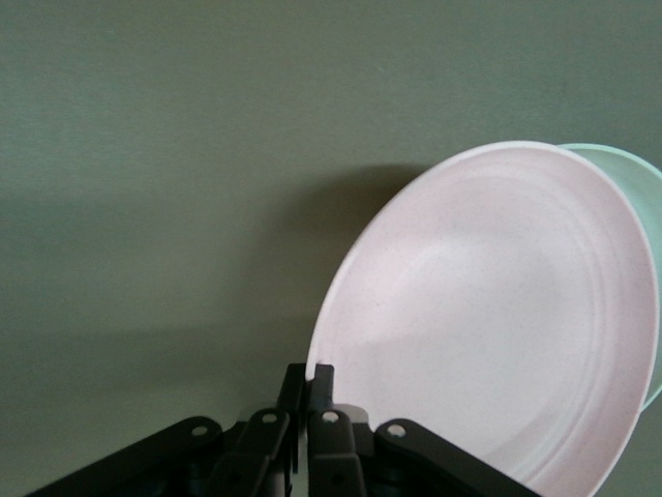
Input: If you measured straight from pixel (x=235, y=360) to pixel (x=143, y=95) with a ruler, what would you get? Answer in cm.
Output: 14.9
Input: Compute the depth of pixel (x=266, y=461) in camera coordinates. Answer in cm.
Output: 9.1
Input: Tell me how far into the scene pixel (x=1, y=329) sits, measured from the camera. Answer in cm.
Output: 20.7
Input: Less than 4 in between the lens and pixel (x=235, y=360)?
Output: no
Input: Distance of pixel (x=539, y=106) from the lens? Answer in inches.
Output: 9.1
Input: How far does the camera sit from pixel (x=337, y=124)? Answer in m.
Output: 0.215
